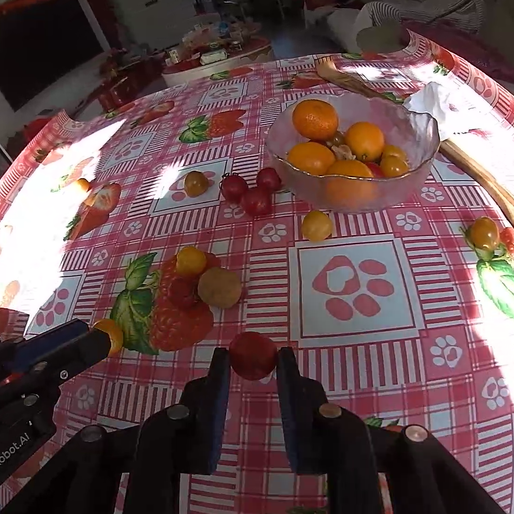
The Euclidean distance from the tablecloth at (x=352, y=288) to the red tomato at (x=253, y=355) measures 8.0 cm.
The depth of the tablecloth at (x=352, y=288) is 16.1 cm.
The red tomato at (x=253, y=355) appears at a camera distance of 11.3 cm.
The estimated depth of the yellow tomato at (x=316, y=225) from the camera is 17.3 cm.
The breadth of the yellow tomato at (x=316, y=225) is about 2.0 cm.
